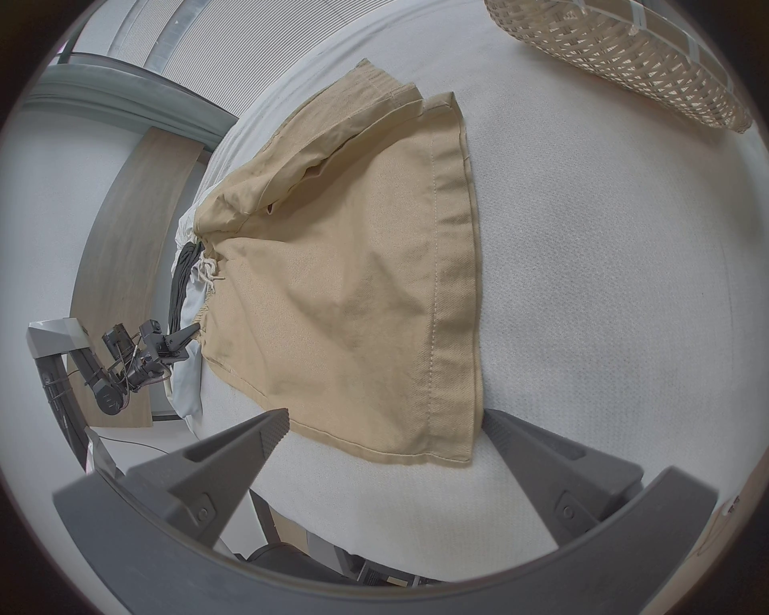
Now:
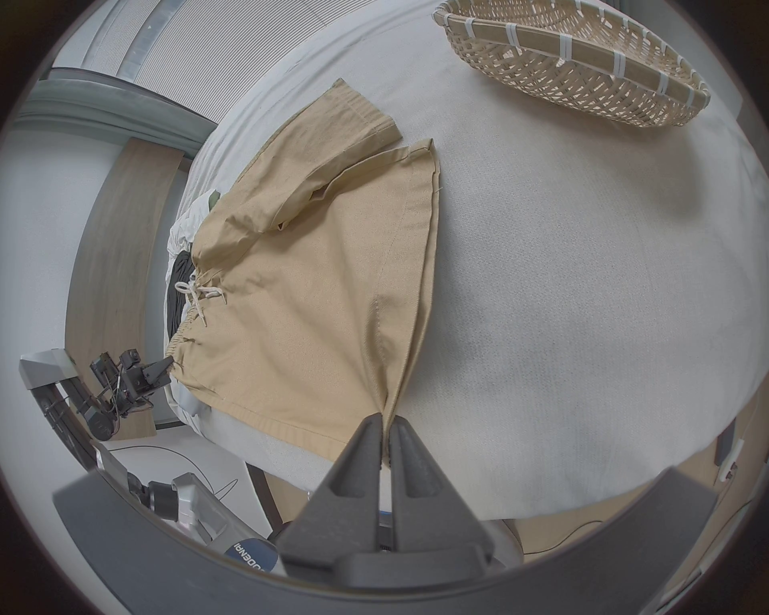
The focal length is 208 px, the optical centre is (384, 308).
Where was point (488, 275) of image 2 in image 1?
[563, 295]
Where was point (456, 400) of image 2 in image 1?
[491, 474]
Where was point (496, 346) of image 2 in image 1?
[562, 405]
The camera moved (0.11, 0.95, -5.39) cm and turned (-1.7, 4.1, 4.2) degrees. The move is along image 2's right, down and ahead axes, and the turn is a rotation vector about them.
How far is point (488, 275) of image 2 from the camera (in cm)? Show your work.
Match in image 1: (563, 295)
Lens distortion: too large to triangulate
Depth by eye ≈ 13.4 cm
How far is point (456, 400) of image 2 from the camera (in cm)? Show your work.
Match in image 1: (491, 474)
Lens distortion: too large to triangulate
Depth by eye ≈ 13.9 cm
